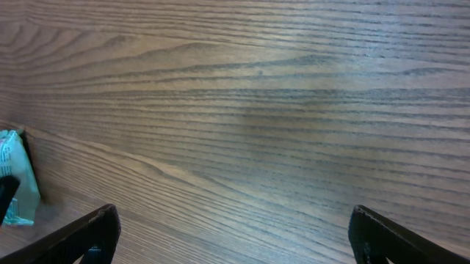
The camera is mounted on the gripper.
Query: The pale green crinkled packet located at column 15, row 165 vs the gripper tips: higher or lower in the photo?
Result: higher
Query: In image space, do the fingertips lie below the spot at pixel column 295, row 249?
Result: no
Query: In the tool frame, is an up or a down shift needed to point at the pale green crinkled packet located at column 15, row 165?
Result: down
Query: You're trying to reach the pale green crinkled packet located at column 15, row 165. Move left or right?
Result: left
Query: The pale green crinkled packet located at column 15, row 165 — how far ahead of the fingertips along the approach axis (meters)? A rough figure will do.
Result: approx. 0.18 m
